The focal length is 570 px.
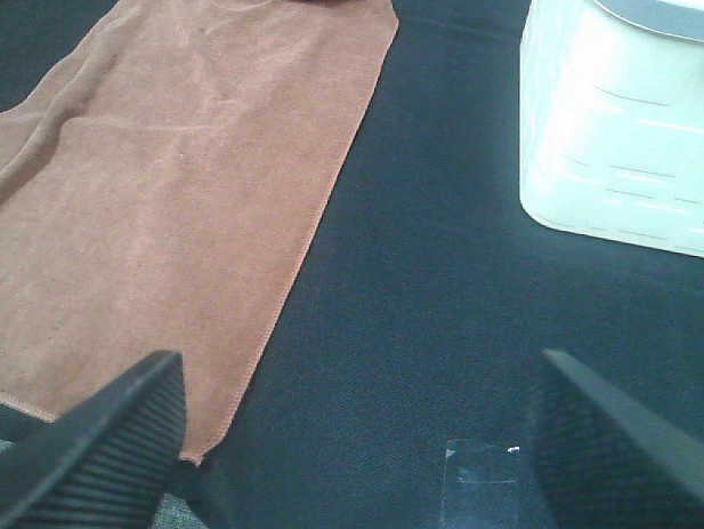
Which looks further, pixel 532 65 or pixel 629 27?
pixel 532 65

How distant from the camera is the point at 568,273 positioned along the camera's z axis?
0.45 metres

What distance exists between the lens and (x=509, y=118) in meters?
0.56

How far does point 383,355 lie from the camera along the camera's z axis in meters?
0.39

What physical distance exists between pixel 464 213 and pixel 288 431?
0.23 m

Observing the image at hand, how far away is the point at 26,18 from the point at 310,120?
32.1cm

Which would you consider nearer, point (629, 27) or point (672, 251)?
point (629, 27)

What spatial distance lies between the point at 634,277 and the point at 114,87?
487 mm

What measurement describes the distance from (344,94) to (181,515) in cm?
39.8

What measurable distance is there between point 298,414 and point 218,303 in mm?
99

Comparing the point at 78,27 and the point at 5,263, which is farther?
the point at 78,27

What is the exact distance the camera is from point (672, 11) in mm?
324

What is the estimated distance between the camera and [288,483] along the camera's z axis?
1.109 feet

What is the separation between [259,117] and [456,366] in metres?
0.29

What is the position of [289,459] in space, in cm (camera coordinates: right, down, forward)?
(-3.7, 11.6, 34.6)

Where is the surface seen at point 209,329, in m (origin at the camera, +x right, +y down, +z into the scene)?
(-0.097, 0.044, 0.391)

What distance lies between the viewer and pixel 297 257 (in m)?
0.43

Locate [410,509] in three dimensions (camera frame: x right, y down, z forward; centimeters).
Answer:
(3.4, 14.0, 33.6)

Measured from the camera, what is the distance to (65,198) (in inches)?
17.73

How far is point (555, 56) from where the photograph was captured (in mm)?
436

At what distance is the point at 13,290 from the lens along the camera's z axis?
0.40 metres
